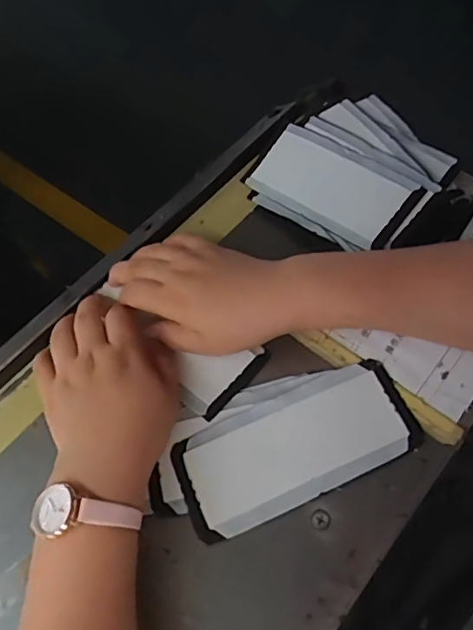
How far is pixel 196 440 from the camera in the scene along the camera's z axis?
1.234ft

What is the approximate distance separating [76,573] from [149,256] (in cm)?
21.7

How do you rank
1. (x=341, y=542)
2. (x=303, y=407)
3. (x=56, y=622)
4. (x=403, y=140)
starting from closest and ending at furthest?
(x=56, y=622), (x=341, y=542), (x=303, y=407), (x=403, y=140)

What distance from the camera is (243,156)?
1.623 feet

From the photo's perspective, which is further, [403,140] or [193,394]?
[403,140]

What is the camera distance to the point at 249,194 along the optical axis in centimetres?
47.7

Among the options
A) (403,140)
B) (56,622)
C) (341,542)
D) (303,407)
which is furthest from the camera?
(403,140)

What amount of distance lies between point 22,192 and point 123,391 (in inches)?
59.38

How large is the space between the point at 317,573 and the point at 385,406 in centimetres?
11.9

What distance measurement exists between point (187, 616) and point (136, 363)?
0.16m

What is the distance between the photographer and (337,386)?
15.12 inches

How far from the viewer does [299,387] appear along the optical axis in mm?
384

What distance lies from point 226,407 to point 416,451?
0.13m

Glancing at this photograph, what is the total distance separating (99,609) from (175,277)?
21.1 centimetres

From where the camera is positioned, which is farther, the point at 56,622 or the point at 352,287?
the point at 352,287

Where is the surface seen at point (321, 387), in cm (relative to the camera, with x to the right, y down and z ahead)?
(6.1, 5.2, 38.3)

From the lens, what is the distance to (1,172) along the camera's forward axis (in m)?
1.63

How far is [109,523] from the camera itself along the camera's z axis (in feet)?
0.99

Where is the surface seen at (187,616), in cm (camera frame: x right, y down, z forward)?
(-2.9, 18.2, 32.9)

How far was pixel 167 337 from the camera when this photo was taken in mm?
401

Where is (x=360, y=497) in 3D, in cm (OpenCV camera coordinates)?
(8.2, 12.0, 35.4)

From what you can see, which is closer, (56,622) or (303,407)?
(56,622)

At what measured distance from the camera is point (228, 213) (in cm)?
47.5
